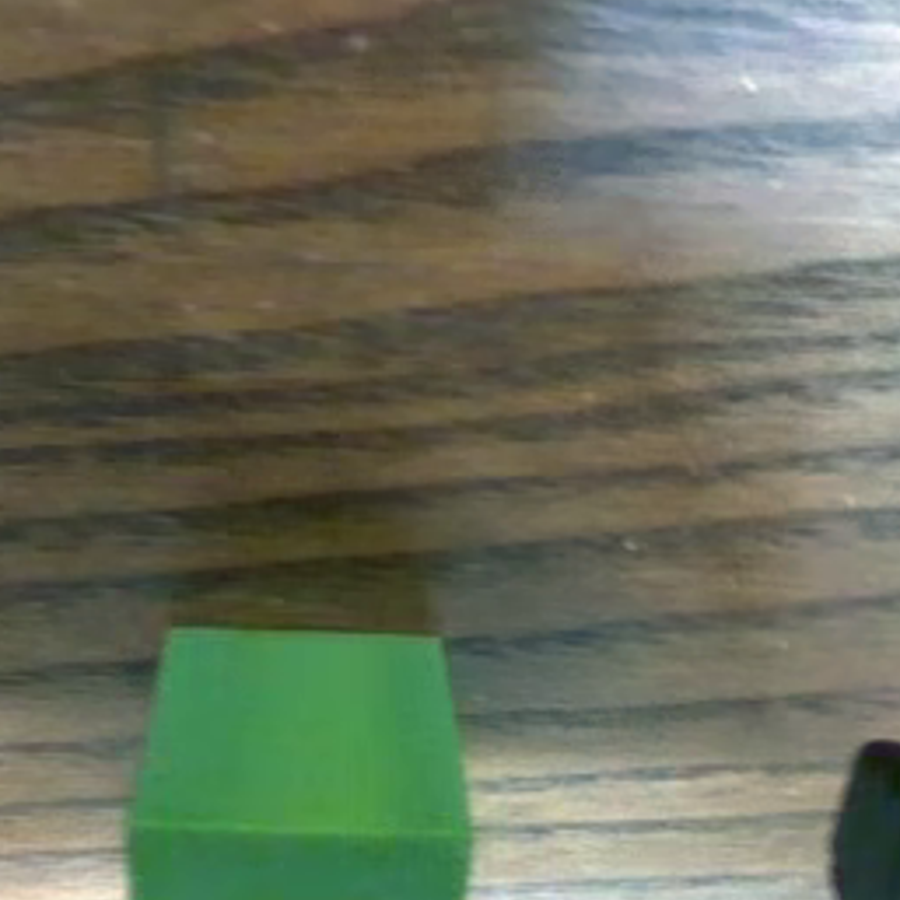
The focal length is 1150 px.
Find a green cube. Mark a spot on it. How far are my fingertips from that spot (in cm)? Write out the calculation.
Where the fingertips would meet: at (337, 799), depth ≈ 9.9 cm
Green cube: at (295, 821), depth ≈ 8.4 cm
Forward = object depth - fingertip depth = 8.4 - 9.9 = -1.5 cm
Right of the fingertips ≈ -0.3 cm
Down from the fingertips ≈ -0.3 cm
Total distance = sqrt(forward^2 + right^2 + down^2) = sqrt((-1.5)^2 + (-0.3)^2 + (-0.3)^2) = 1.6 cm
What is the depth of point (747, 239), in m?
0.09
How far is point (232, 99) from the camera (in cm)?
8.8
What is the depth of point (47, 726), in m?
0.11
